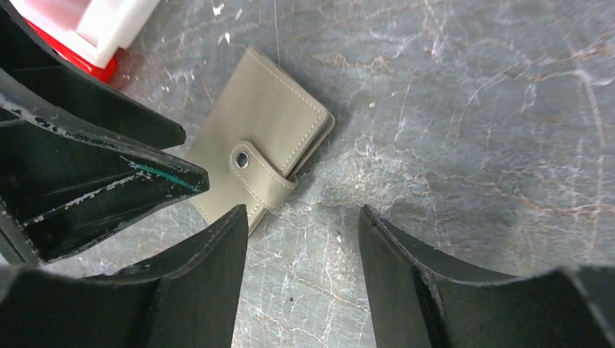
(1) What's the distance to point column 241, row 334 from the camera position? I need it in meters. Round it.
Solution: About 0.21 meters.
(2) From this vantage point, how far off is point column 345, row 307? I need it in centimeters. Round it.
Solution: Maybe 17 centimeters.
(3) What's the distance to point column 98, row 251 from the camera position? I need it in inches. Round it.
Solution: About 12 inches.
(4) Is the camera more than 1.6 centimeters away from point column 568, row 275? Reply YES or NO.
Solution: YES
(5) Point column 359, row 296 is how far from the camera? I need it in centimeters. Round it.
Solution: Point column 359, row 296 sits about 17 centimeters away.
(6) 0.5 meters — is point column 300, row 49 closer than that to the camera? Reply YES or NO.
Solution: YES
